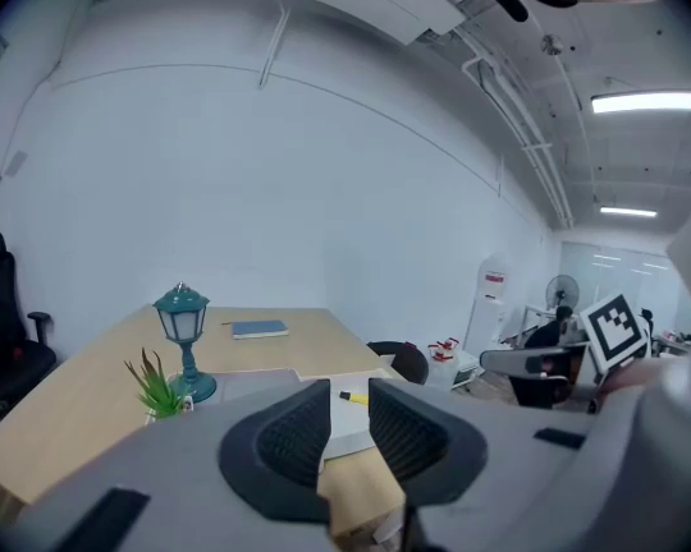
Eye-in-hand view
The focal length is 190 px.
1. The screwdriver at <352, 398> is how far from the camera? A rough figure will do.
0.39 m.
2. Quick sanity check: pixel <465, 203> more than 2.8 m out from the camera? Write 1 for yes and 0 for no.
0
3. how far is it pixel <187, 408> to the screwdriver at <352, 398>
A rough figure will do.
0.33 m.
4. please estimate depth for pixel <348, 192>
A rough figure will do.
1.13 m.
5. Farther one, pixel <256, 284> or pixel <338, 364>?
Pixel <256, 284>.
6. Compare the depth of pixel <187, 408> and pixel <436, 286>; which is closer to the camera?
Pixel <187, 408>.
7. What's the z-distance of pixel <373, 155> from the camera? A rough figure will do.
1.16 m.
